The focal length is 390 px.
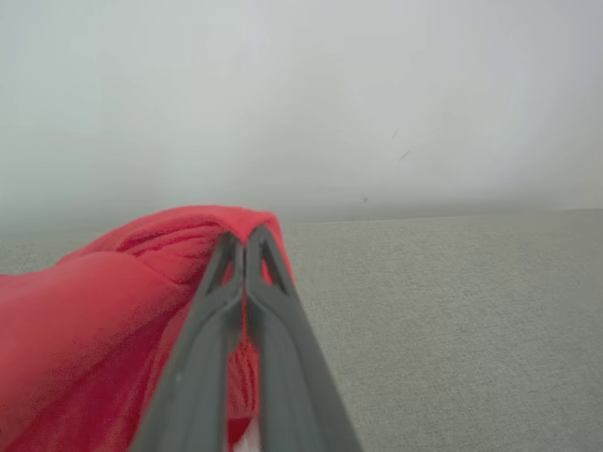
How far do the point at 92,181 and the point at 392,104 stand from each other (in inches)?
14.72

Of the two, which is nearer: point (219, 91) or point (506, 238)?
point (219, 91)

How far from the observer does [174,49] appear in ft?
1.158

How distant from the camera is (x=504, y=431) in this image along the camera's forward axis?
1.019ft

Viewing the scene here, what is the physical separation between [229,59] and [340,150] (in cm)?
19.0

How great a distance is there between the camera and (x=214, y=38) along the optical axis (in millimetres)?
356

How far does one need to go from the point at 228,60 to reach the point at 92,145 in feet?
0.602

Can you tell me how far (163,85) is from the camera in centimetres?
37.6

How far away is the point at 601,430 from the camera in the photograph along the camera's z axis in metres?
0.332

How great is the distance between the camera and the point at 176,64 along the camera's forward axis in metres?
0.364

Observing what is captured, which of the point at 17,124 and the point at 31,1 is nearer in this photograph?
the point at 31,1

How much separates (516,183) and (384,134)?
10.46 inches

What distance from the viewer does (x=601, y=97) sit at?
0.546m

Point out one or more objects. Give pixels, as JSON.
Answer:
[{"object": "garment", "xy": [12, 349]}]

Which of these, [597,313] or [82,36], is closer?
[82,36]

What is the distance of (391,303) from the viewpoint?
0.366 metres

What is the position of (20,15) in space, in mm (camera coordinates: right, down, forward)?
(-248, -187, 292)

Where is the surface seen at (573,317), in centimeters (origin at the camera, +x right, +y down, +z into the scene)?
(25.6, 8.7, 41.0)
